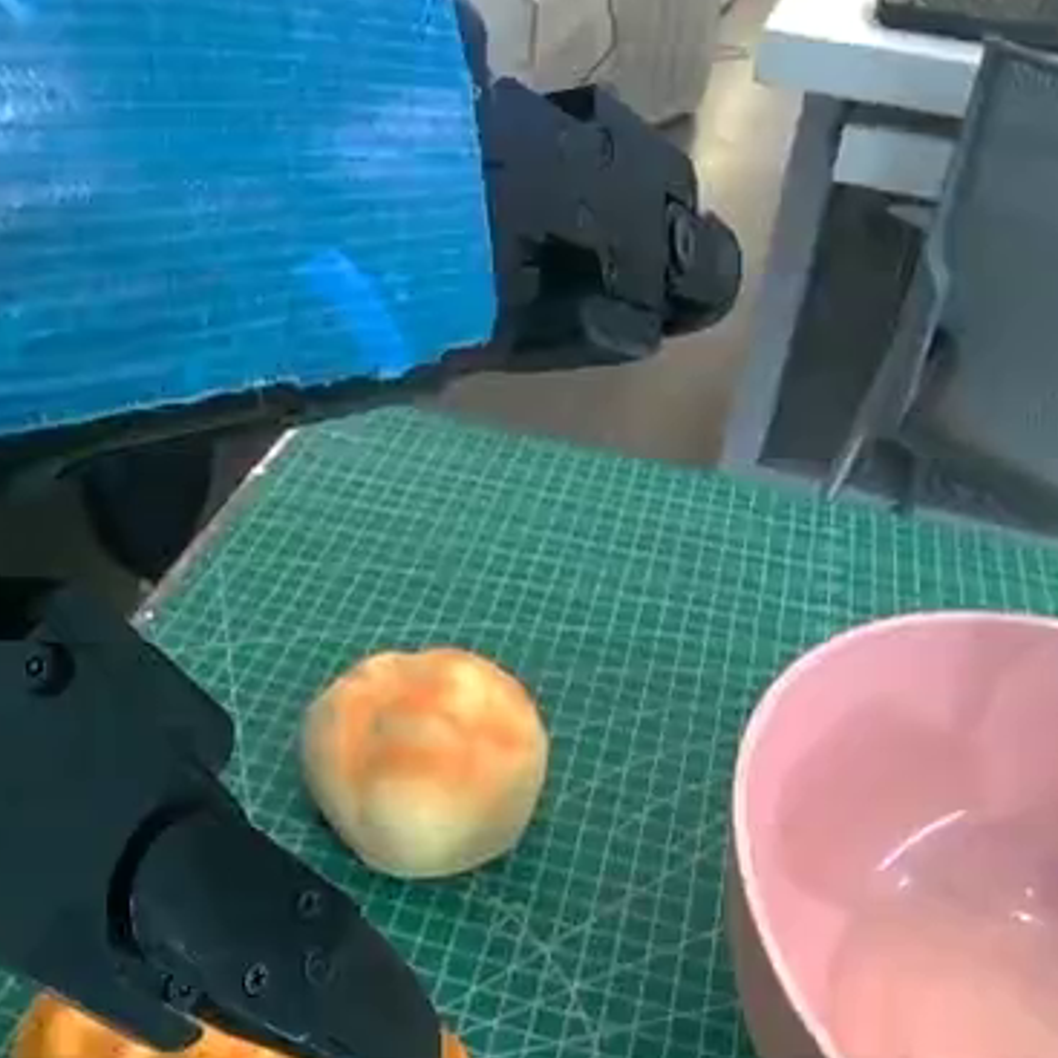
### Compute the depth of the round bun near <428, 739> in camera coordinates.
approx. 339 millimeters

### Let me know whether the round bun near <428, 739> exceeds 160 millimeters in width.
no

